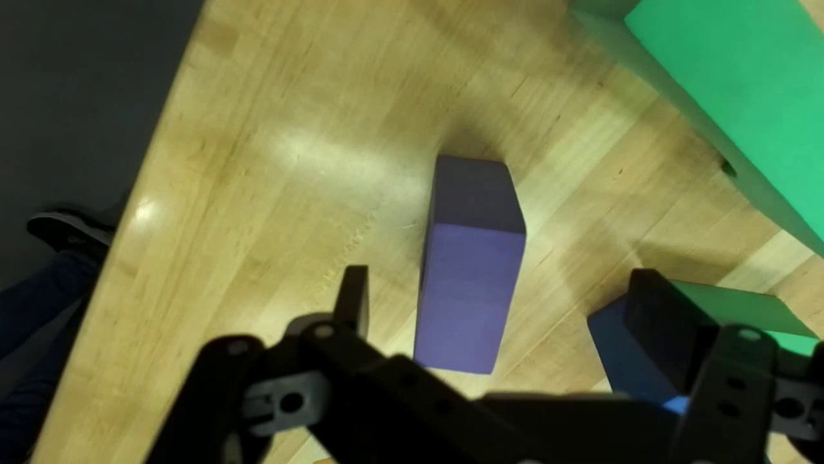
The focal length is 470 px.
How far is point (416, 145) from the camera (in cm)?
24.4
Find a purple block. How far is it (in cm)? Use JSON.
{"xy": [476, 227], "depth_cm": 17.8}
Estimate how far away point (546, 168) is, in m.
0.245
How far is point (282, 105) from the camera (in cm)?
23.9
